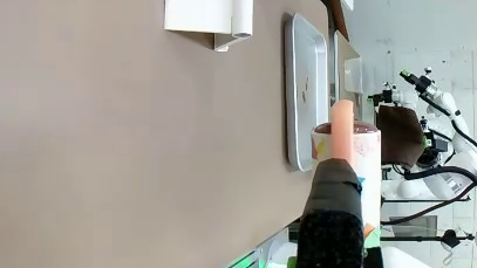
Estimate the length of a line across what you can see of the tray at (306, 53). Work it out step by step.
Actual size: about 37.2 cm
Edge pixels: (305, 18), (309, 168)
Size in the image = sqrt((309 - 305)^2 + (168 - 18)^2) = 150 px
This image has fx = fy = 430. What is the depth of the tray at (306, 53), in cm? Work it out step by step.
Depth = focal length * actual size / size in the image = 430 * 37.2 / 150 = 106.6 cm
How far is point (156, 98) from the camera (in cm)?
48.2
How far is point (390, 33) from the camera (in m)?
3.931
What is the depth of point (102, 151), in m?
0.392
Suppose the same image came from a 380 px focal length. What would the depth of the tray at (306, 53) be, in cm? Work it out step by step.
Depth = focal length * actual size / size in the image = 380 * 37.2 / 150 = 94.2 cm
